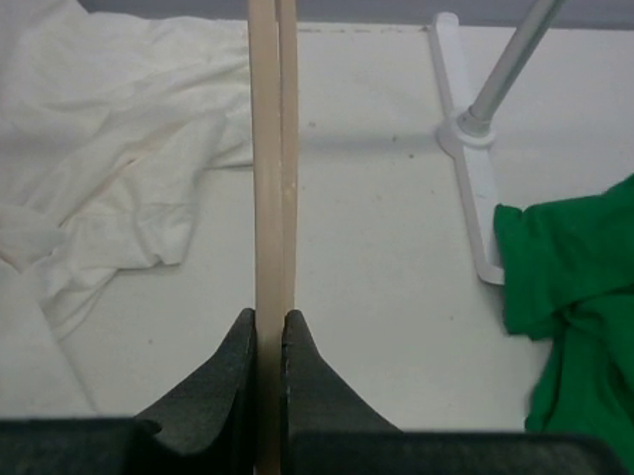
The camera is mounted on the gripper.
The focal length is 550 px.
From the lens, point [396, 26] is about 69.8 centimetres away.
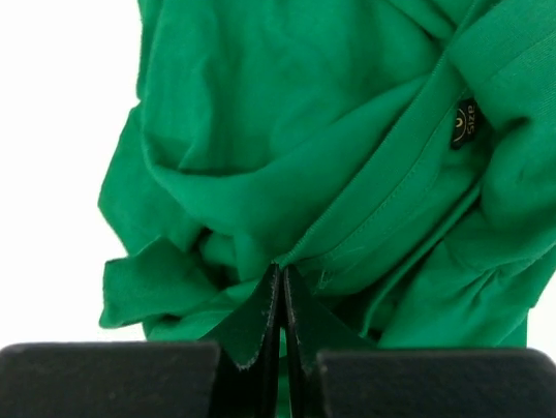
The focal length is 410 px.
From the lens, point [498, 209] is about 14.0 centimetres away.
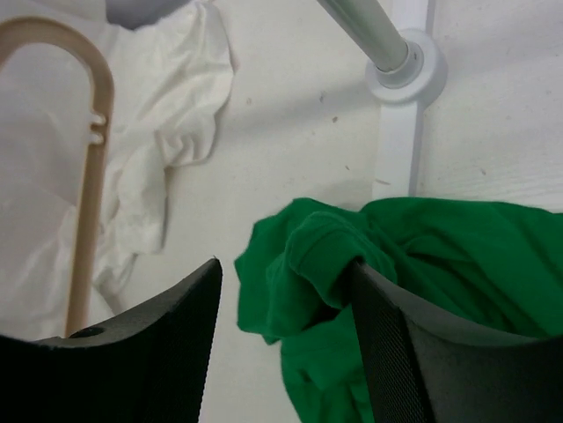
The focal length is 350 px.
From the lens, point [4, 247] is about 43.8 centimetres away.
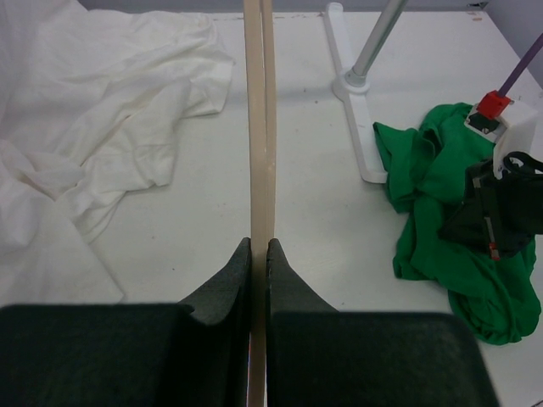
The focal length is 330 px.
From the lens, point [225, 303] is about 8.2 centimetres away.
